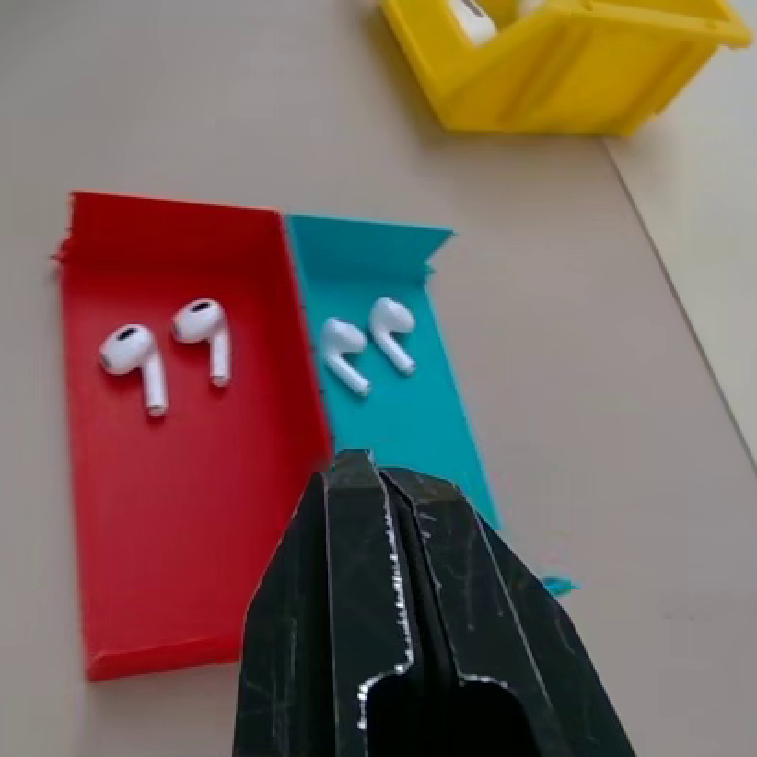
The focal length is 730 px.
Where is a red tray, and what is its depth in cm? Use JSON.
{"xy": [185, 498], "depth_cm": 22.9}
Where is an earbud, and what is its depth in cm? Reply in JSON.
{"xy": [128, 350], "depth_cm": 23.5}
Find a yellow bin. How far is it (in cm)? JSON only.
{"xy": [575, 65], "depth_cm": 35.5}
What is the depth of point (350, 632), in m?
0.061
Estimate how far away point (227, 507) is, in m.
0.233
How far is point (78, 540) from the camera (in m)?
0.213
